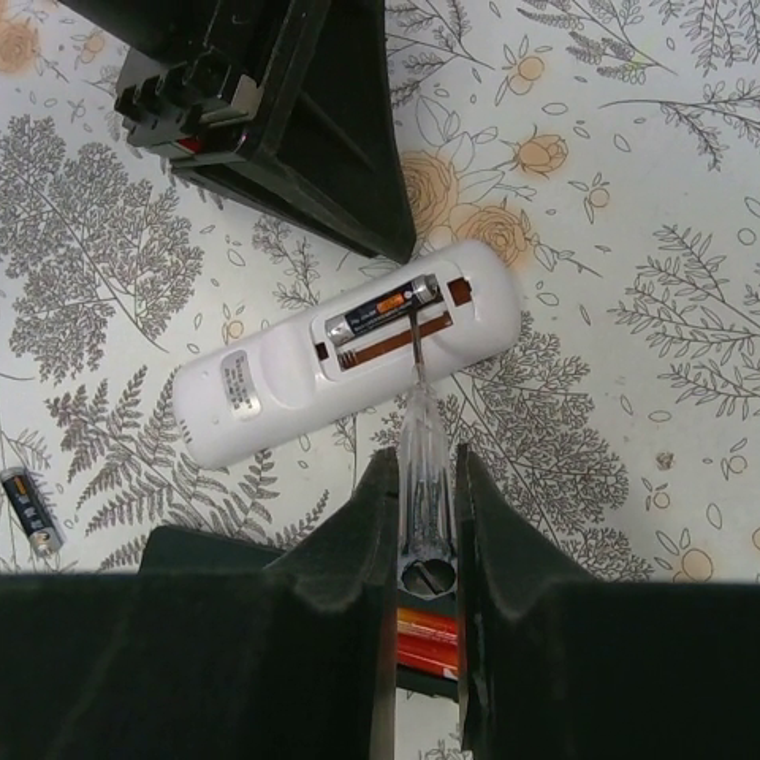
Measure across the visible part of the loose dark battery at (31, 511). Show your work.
Physical span ≈ 4.3 cm
Opposite edges: (11, 469), (52, 553)
Span in pixels = √((52 - 11)² + (553 - 469)²) = 93 px
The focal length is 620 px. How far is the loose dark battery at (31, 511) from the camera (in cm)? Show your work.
Distance from the camera = focal length × physical span / span in pixels = 620 × 4.3 / 93 = 28.7 cm
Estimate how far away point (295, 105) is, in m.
0.178
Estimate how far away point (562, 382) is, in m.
0.231
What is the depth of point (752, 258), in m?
0.222
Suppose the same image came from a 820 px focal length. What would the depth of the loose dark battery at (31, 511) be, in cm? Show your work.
Distance from the camera = focal length × physical span / span in pixels = 820 × 4.3 / 93 = 37.9 cm
